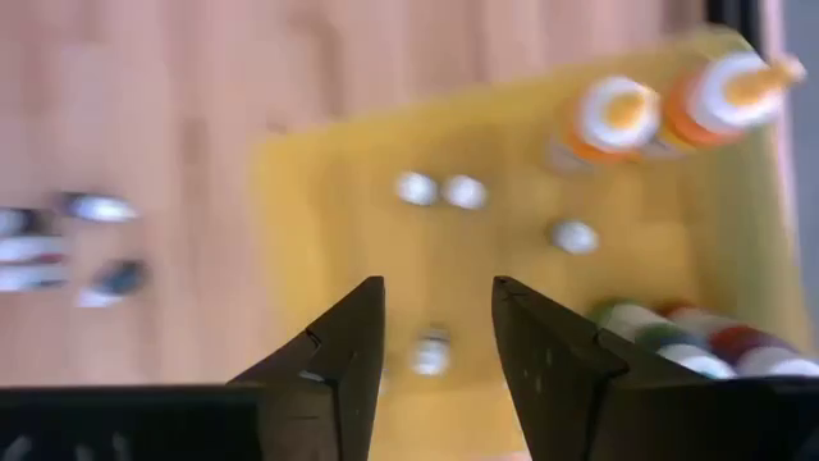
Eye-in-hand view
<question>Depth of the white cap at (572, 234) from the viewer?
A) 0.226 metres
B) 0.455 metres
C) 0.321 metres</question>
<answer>A)</answer>
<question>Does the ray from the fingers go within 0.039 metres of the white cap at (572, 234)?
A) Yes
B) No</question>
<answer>B)</answer>
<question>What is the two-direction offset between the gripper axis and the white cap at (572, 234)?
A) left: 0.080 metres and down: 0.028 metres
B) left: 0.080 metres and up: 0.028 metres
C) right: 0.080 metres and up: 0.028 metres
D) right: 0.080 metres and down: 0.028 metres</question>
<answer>D)</answer>
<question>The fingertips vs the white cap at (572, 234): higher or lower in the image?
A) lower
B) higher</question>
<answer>A)</answer>
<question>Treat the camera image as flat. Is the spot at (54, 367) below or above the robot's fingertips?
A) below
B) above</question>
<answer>A)</answer>
